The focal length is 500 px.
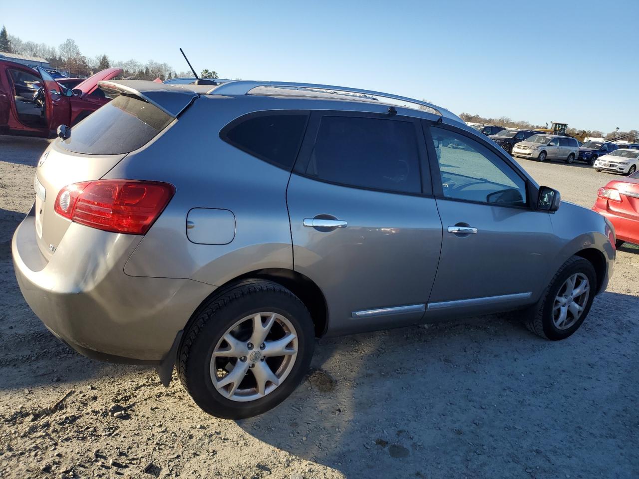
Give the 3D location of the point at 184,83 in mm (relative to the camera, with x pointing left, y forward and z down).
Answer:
(934, 3438, -1079)

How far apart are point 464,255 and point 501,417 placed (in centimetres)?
107

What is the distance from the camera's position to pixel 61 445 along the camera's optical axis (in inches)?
96.9

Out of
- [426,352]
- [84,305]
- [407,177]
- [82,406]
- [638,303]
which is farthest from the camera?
[638,303]

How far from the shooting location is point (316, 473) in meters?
2.50

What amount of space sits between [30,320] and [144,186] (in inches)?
76.4

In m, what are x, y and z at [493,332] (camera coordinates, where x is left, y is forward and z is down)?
(-1.55, 4.40, 0.83)

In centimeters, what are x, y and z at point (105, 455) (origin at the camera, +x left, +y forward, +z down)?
(105, 244, 106)

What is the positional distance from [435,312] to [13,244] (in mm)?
2736

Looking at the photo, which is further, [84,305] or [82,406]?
[82,406]

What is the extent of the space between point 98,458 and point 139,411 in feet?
1.34

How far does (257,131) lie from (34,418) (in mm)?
1935

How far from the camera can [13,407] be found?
2.68 m

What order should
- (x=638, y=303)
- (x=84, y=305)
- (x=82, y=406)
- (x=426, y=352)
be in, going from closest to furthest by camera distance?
1. (x=84, y=305)
2. (x=82, y=406)
3. (x=426, y=352)
4. (x=638, y=303)

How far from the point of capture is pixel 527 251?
12.5 feet

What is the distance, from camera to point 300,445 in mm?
2688

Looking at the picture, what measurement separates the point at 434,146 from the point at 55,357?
2.86 meters

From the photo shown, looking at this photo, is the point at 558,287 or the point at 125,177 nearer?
the point at 125,177

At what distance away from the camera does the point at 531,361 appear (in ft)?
12.9

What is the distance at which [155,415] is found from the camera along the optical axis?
9.13 ft

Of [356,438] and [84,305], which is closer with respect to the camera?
[84,305]

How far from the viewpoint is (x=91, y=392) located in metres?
2.90

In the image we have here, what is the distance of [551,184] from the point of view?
57.2ft
